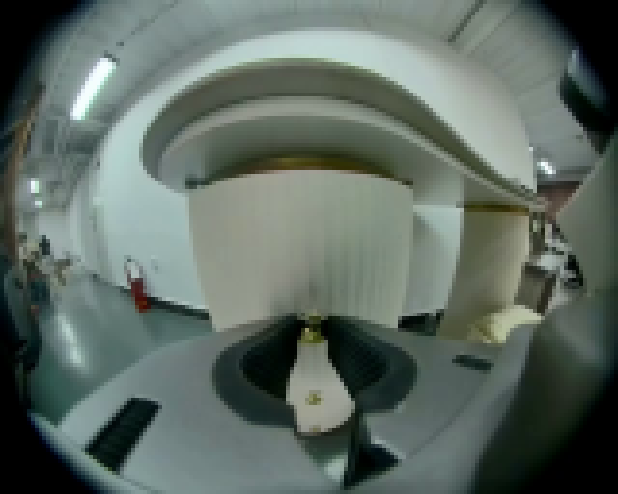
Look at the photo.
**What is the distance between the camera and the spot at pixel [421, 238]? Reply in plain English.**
The depth of the spot at pixel [421, 238] is 0.640 m.

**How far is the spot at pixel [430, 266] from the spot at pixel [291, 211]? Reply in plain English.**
The distance from the spot at pixel [430, 266] to the spot at pixel [291, 211] is 0.882 m.

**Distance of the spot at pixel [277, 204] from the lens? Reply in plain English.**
Looking through the camera, the spot at pixel [277, 204] is about 0.107 m away.

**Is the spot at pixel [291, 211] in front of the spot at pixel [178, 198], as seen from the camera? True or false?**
true

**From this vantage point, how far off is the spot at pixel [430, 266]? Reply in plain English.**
Looking through the camera, the spot at pixel [430, 266] is about 0.662 m away.

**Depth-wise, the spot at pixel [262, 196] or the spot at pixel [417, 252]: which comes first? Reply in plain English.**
Looking at the spot at pixel [262, 196] and the spot at pixel [417, 252], what sits nearer the lens is the spot at pixel [262, 196].

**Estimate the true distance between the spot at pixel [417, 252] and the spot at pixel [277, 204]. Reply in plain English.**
Measured in 3D, the distance from the spot at pixel [417, 252] to the spot at pixel [277, 204] is 0.794 m.

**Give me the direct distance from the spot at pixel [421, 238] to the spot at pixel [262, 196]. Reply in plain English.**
The real-world distance between the spot at pixel [421, 238] and the spot at pixel [262, 196] is approximately 0.803 m.

